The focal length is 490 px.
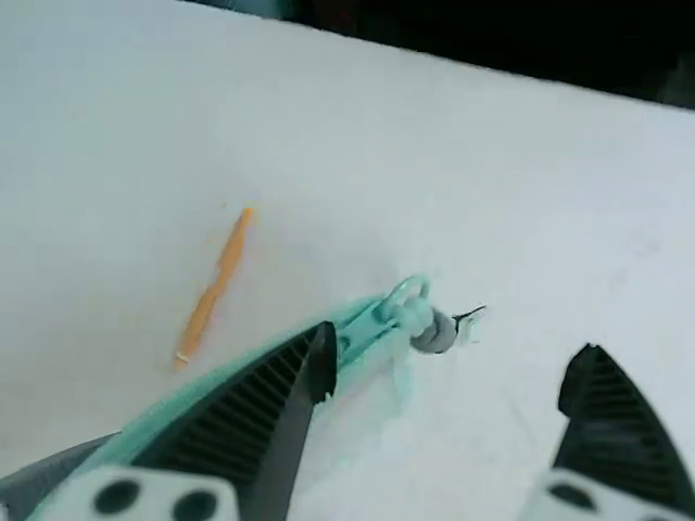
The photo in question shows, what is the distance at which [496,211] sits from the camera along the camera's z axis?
1.173ft

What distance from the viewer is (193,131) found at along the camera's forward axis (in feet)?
1.292

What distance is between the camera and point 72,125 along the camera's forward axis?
0.404 m

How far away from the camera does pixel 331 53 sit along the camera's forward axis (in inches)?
15.86

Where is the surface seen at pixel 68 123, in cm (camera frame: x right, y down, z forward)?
(-23.7, -11.4, 40.5)

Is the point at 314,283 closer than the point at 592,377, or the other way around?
the point at 592,377

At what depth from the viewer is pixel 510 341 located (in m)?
0.332

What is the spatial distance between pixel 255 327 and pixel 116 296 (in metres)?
0.108

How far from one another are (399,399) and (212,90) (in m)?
0.285

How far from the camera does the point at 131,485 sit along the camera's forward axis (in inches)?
2.94

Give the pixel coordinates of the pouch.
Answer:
(375,325)

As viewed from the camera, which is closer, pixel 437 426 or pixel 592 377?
pixel 592 377

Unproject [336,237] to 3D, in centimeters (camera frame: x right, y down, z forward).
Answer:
(-1.5, -1.8, 36.2)

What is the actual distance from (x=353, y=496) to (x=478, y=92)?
1.005 ft

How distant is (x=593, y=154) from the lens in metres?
0.364

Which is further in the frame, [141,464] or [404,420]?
[404,420]

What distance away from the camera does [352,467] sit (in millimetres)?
316

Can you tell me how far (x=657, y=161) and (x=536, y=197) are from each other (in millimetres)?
92
